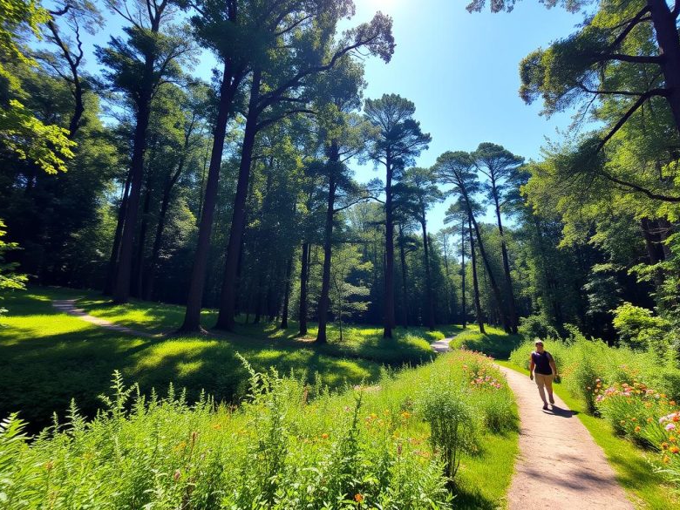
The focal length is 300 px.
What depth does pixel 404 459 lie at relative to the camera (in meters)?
2.79

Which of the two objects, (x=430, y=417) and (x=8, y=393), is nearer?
(x=430, y=417)

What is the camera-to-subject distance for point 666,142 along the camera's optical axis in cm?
669

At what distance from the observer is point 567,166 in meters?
6.54

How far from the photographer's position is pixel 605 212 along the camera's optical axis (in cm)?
742

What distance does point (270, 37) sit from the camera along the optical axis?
1292cm

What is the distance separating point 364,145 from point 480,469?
58.3 ft

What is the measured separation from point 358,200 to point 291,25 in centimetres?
965

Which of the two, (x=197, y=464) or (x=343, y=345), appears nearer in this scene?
(x=197, y=464)

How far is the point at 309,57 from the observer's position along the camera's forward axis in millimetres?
14339

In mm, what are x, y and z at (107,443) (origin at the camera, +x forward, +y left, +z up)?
(3128, 2238, -1834)

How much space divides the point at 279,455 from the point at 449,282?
2098 inches

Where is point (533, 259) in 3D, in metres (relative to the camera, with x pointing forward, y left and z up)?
(24.89, -16.73, -0.36)

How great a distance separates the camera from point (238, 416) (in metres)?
5.13

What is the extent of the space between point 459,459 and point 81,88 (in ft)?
98.1

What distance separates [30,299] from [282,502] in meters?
23.4

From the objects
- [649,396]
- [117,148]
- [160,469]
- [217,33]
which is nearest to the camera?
[160,469]

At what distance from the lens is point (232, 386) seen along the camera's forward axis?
29.5 ft

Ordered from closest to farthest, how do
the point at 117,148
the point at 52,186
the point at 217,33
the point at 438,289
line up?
the point at 217,33, the point at 117,148, the point at 52,186, the point at 438,289

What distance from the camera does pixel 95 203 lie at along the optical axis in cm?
2981

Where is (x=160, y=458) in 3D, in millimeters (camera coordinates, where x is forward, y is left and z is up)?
(2518, 1402, -1612)

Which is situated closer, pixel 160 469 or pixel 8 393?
pixel 160 469

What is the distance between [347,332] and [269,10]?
19.2 metres
